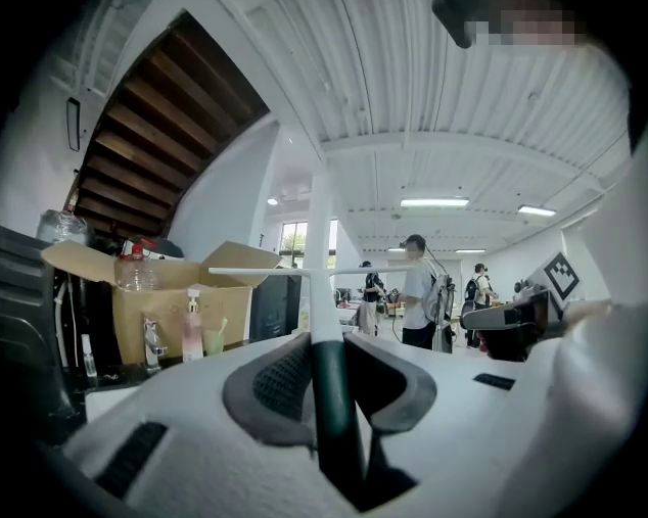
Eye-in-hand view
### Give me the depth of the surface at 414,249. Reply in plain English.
I'd say 5.0ft.

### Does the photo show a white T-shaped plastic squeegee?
yes

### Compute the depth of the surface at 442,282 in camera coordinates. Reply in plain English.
About 4.3ft from the camera.

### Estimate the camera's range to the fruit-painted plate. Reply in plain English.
I can't tell, because I don't see any fruit-painted plate.

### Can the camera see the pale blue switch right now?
no

